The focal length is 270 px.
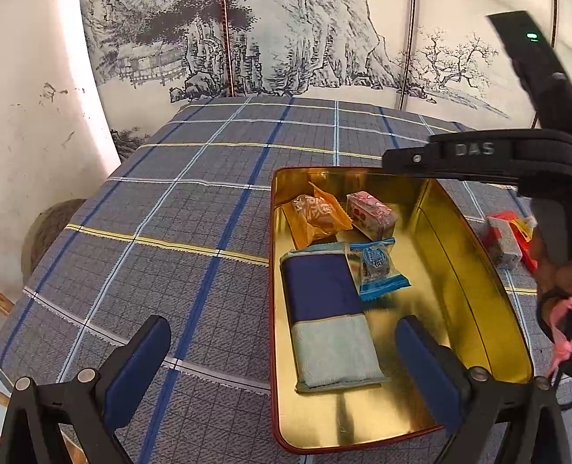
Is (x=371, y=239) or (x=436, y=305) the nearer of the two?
(x=436, y=305)

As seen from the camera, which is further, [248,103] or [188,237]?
[248,103]

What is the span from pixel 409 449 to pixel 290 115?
542mm

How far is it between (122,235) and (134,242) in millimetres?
26

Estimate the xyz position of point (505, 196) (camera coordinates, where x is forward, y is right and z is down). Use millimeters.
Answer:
(326, 359, -61)

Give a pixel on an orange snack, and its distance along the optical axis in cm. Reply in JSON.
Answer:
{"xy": [318, 215], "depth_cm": 23.7}

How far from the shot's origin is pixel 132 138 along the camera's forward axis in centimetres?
80.6

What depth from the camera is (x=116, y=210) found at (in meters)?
0.297

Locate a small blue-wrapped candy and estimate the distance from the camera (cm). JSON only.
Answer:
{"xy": [378, 267], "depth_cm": 20.8}

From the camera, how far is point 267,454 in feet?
0.411

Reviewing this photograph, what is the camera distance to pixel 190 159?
37.9 cm

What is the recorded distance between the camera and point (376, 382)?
150mm

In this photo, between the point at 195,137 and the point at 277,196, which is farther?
the point at 195,137

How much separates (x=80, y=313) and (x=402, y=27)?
0.865m

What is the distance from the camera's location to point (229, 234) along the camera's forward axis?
0.263 meters

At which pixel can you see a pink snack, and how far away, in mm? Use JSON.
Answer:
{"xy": [372, 213], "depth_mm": 237}

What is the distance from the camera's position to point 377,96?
2.192 ft

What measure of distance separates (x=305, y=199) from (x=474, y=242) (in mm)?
163

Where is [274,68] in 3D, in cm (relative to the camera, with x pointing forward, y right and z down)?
(64.0, -2.9, -45.3)

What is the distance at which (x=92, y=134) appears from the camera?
30.02 inches
